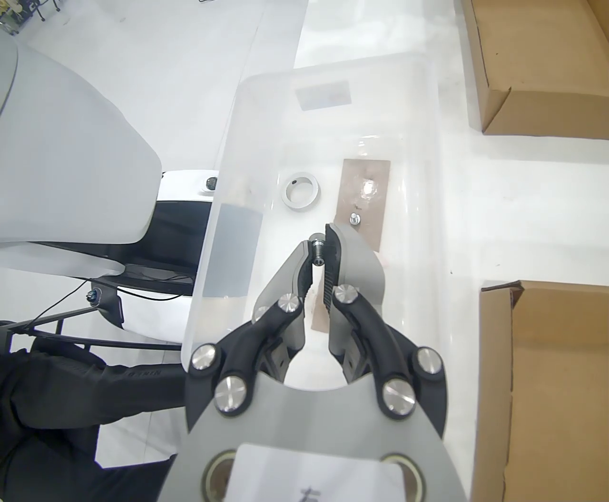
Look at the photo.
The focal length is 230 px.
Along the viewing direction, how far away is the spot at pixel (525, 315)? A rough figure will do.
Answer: 18 cm
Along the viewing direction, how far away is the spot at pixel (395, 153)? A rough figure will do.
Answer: 29 cm
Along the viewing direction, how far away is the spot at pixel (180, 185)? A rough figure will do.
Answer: 78 cm
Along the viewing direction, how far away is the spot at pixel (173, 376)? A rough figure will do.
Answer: 73 cm
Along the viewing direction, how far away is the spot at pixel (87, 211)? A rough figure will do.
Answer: 22 cm
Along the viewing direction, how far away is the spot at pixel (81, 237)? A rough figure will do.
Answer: 22 cm
